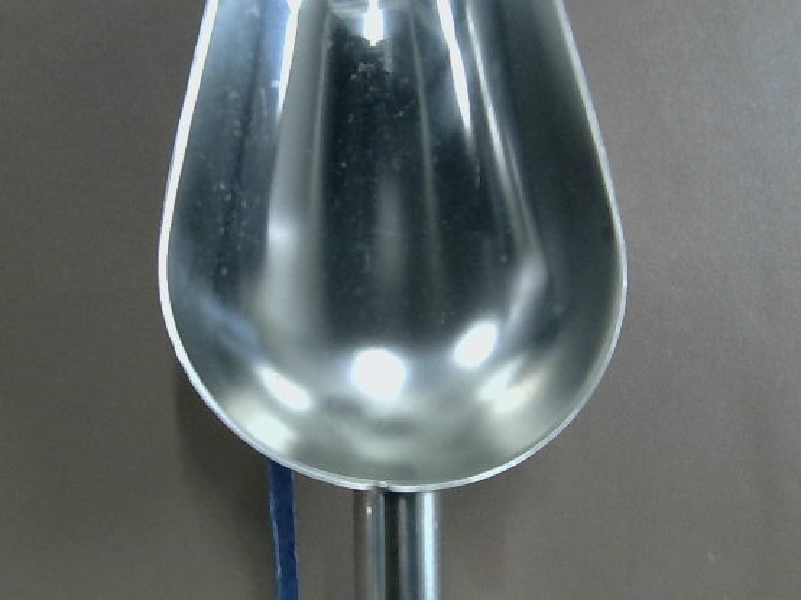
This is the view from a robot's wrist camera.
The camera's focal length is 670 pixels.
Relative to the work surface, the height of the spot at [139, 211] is 0cm.
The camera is 18cm above the work surface.
